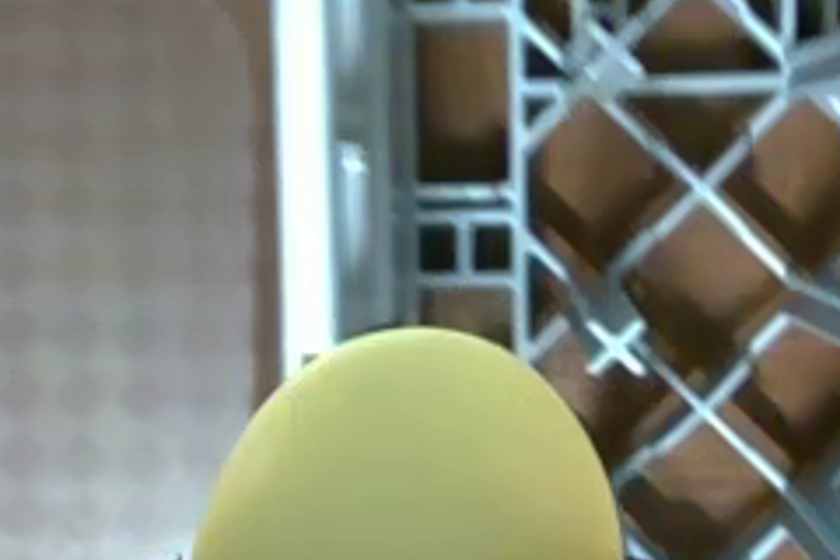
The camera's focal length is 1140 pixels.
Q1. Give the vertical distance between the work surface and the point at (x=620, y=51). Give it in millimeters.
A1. ~17 millimeters.

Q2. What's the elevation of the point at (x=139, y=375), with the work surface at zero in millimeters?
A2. ~0 millimeters.

